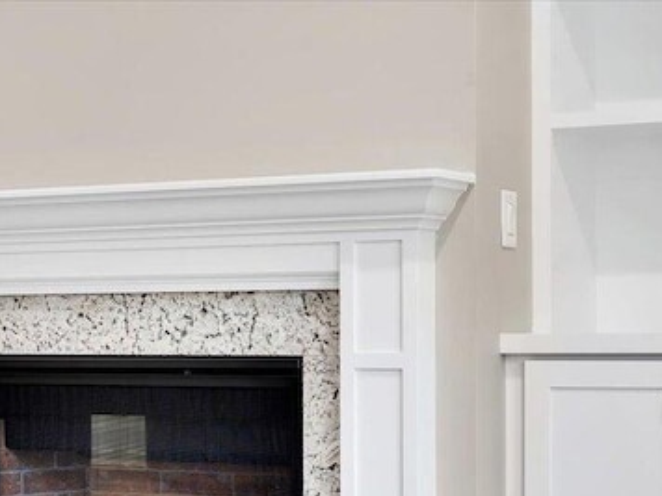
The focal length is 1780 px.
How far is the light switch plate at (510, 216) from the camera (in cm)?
384.6
